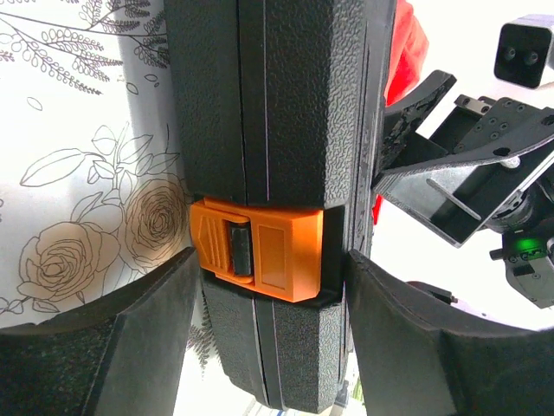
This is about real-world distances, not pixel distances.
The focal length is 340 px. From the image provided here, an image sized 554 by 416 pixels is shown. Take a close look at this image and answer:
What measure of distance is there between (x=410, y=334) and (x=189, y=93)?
10.0 centimetres

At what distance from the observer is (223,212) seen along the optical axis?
0.125m

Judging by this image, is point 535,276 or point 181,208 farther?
point 535,276

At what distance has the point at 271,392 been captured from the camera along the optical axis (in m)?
0.171

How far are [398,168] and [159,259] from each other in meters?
0.141

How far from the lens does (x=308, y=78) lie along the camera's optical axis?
3.83 inches

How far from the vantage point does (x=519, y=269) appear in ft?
0.992

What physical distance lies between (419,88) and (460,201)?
11.5 cm

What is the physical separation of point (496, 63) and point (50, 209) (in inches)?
12.34

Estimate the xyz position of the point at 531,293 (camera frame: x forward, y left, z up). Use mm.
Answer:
(309, -234, -75)

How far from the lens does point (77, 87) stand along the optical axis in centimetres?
10.1

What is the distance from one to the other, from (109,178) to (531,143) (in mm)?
222

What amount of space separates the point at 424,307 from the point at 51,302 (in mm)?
110

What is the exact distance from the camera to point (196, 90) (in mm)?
113

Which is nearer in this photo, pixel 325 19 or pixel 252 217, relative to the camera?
pixel 325 19

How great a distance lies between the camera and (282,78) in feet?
0.326

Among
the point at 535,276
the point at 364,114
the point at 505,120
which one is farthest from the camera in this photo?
the point at 535,276

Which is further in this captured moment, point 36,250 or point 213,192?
point 213,192

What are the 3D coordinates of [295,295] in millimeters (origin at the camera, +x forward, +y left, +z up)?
(125, -6, -31)

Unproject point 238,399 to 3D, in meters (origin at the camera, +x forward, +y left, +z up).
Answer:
(0.250, 0.030, -0.140)

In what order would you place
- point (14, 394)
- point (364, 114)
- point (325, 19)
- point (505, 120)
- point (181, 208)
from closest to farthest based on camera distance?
point (14, 394) → point (325, 19) → point (364, 114) → point (181, 208) → point (505, 120)

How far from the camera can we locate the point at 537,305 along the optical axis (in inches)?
12.46

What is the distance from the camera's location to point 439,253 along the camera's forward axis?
747 mm
